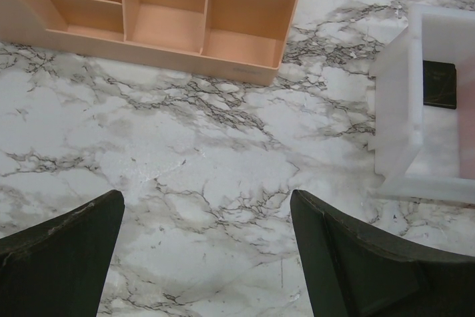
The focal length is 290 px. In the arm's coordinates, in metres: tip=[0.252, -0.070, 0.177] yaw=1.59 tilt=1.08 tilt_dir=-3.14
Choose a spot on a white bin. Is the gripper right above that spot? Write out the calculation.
White bin: at (436, 145)
Spot straight below the gripper: (208, 209)
Offset right in the picture ≈ 0.264 m
Offset up in the picture ≈ 0.073 m
Picture right, in the arm's axes = (cos(yaw), sin(yaw)) = (cos(1.59), sin(1.59)) = (-0.019, 1.000)
Picture up, in the arm's axes = (-sin(yaw), cos(yaw)) = (-1.000, -0.019)
Move = offset right × picture right + offset up × picture up = 0.264 × (-0.019, 1.000) + 0.073 × (-1.000, -0.019) = (-0.078, 0.263) m
New position = tip + move = (0.252, -0.070) + (-0.078, 0.263) = (0.174, 0.193) m
Distance to move = √((-0.078)² + 0.263²) = 0.274 m
Lined up (within 0.02 m)? 0.274 ≥ 0.02, so no
